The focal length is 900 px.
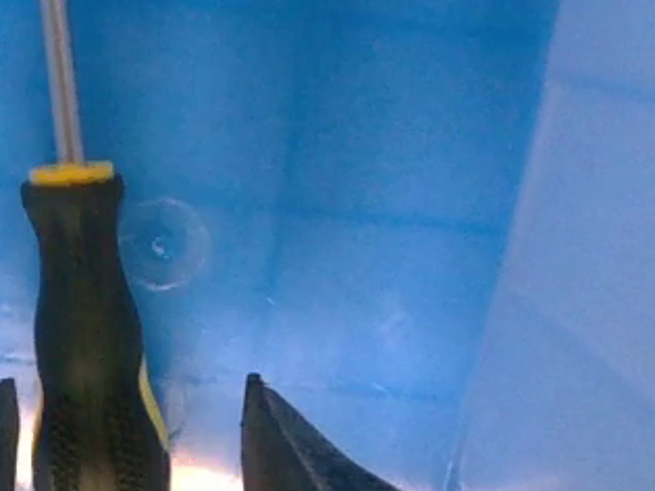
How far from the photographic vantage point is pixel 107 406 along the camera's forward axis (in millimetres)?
147

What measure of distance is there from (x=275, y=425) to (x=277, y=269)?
5.0 cm

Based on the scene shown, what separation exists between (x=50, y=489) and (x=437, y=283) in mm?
81

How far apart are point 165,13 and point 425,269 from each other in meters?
0.067

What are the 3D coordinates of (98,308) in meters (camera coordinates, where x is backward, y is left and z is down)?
(-0.148, 0.039, 0.011)

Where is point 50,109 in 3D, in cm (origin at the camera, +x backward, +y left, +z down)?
(-15.4, 4.9, -2.4)

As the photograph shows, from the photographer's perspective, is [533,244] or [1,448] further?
[533,244]

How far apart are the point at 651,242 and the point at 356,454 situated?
7.4 centimetres

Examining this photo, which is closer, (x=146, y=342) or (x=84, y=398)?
(x=84, y=398)

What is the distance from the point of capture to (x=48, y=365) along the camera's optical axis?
14.7 cm

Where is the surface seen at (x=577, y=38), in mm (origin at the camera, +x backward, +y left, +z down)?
(-162, -40, -34)

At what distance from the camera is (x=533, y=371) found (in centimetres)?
16.2

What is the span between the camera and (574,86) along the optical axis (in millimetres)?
161

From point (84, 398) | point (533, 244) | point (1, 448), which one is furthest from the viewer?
point (533, 244)

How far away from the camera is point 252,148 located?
0.163m

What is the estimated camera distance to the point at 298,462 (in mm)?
108

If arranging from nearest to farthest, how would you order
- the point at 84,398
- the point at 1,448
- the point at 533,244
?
1. the point at 1,448
2. the point at 84,398
3. the point at 533,244

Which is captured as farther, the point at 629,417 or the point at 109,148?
the point at 109,148

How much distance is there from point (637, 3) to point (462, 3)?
29mm

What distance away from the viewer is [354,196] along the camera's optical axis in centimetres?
16.9

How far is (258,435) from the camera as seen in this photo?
13.5 centimetres

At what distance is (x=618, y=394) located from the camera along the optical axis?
0.138 meters

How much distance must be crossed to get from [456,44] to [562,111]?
21 millimetres
